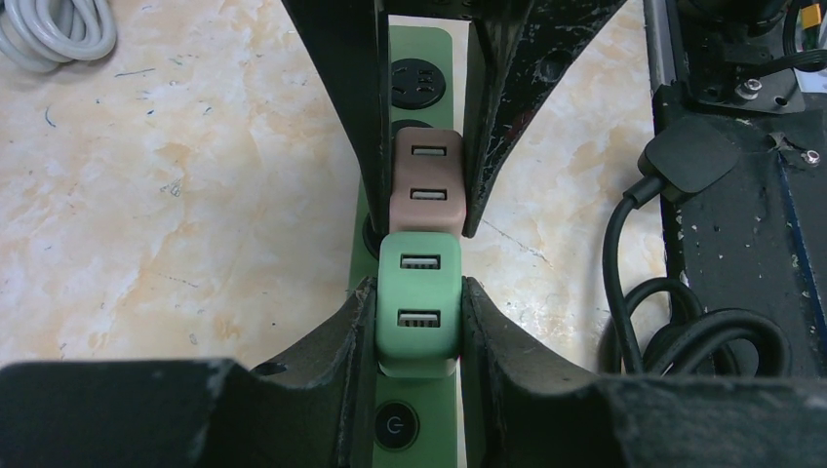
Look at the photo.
(1) To reach the pink USB plug at column 425, row 180, which vertical direction in the picture must the green power strip at column 422, row 44 travel?
Solution: Down.
(2) Image-space vertical direction needed to move the pink USB plug at column 425, row 180 onto the green USB plug at column 419, row 305: up or down?
Solution: Down.
(3) Hey, can you tell me whether the green power strip at column 422, row 44 is closer to the camera or farther from it than the green USB plug at column 419, row 305?
Solution: Farther.
(4) which direction in depth does the pink USB plug at column 425, row 180 travel to get to the green power strip at column 422, row 44: farther from the camera or closer to it?
Solution: Farther.
